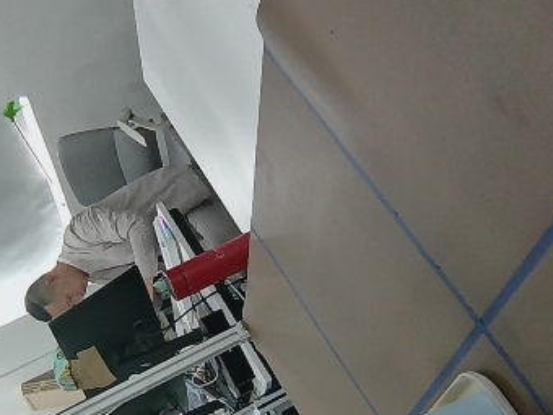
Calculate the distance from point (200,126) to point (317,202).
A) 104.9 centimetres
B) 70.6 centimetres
B
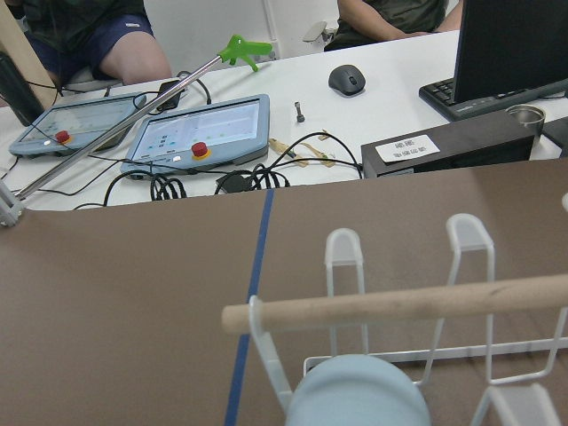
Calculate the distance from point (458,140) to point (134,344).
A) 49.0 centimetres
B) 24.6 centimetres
A
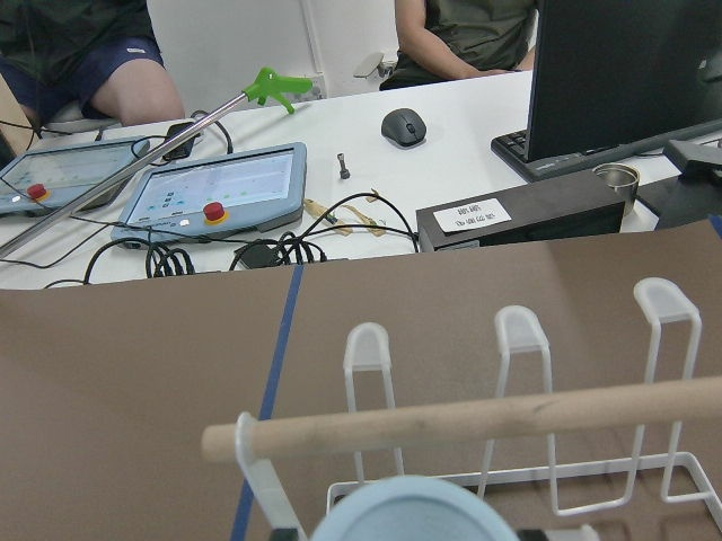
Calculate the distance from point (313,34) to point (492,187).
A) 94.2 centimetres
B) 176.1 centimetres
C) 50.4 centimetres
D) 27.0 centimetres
B
